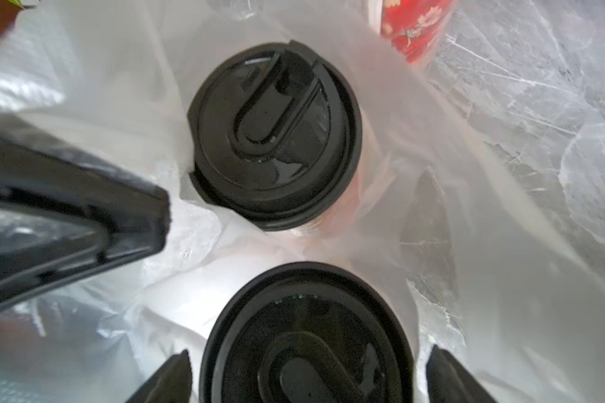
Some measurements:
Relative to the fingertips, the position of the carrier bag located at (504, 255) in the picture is higher.
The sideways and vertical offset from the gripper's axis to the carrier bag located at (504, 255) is 18.7cm right and 8.5cm down.
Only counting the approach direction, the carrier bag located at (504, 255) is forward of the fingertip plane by 17.1cm.
